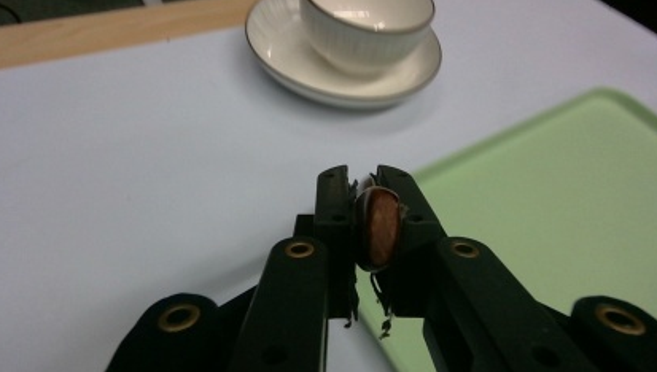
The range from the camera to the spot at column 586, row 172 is 30.1 cm.
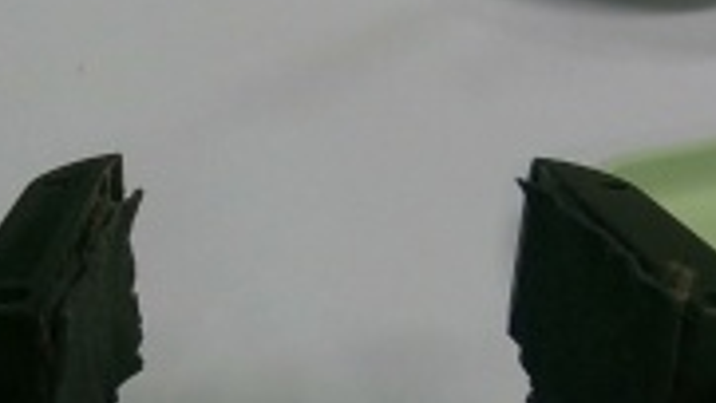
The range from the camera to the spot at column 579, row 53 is 28.6 cm.
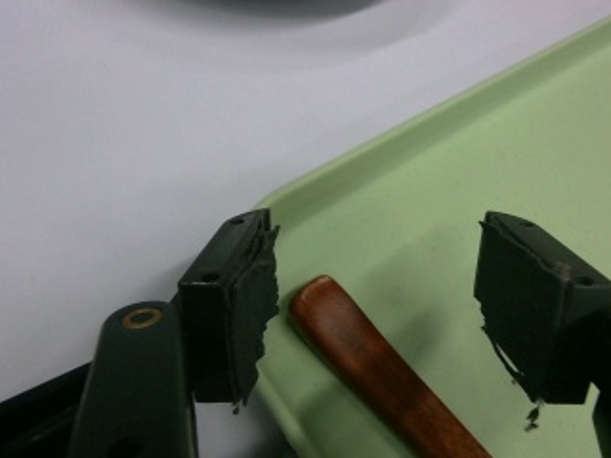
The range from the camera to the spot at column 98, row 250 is 12.3 cm.
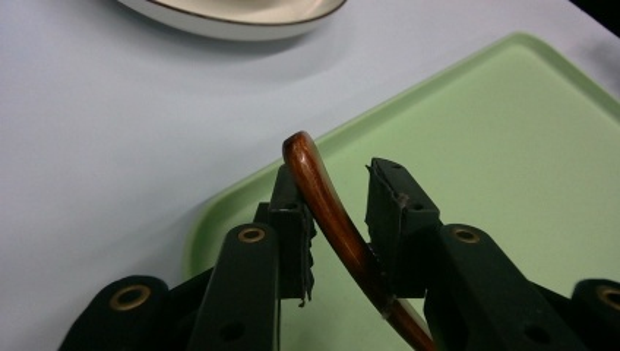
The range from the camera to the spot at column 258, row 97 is 18.0 cm.
